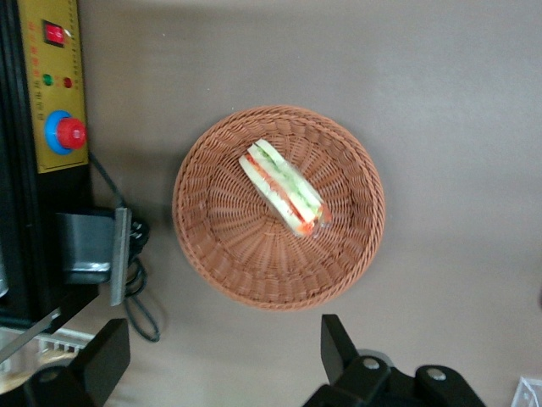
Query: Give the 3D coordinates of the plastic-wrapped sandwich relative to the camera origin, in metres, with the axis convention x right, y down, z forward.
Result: 0.016, -0.020, 0.399
